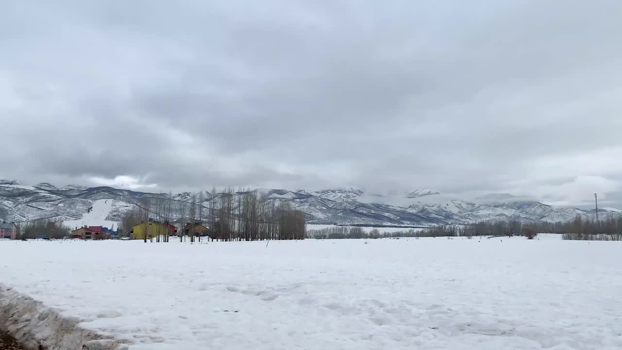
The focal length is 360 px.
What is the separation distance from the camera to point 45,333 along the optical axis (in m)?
6.69

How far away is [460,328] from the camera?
21.3ft

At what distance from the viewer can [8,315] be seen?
26.2ft

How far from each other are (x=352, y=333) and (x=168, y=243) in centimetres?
5055

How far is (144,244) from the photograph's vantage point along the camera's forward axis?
155 ft

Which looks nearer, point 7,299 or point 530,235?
point 7,299

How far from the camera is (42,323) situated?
7.07 meters

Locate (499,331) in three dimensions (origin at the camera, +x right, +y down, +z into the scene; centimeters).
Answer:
(328, 273, 628)

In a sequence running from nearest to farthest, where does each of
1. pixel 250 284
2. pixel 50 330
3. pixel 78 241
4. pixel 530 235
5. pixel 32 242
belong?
pixel 50 330
pixel 250 284
pixel 32 242
pixel 78 241
pixel 530 235

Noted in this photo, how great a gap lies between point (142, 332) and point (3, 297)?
5.88 metres

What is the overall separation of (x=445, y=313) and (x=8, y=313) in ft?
31.4

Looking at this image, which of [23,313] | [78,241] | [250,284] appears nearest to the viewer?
[23,313]

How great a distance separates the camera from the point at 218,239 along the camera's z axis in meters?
77.6

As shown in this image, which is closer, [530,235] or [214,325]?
[214,325]

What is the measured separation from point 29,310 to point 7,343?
1.45 metres

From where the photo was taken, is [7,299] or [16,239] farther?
[16,239]

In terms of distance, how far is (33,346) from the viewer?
6.46 m

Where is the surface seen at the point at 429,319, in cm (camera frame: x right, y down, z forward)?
(230, 278, 697)

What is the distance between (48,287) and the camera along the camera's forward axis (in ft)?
32.0

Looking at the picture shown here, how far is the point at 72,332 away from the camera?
6324mm

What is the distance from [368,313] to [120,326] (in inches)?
182

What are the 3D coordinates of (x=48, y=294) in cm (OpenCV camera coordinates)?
(-642, 293, 884)

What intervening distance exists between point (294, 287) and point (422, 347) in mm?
4866
